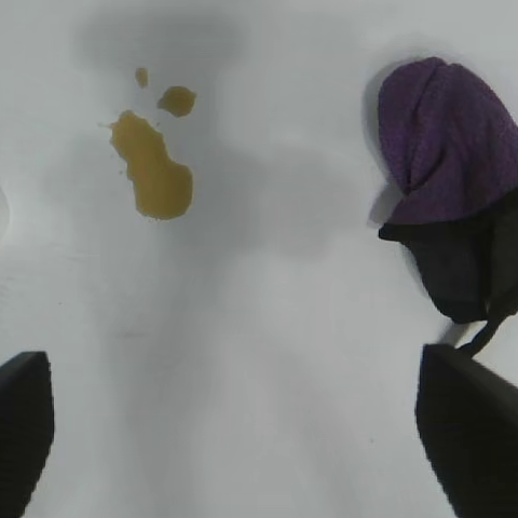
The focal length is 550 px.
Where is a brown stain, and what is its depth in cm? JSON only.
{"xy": [162, 180], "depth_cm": 33.9}
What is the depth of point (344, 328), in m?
0.300
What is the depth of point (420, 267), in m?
0.265
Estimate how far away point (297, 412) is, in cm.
30.9
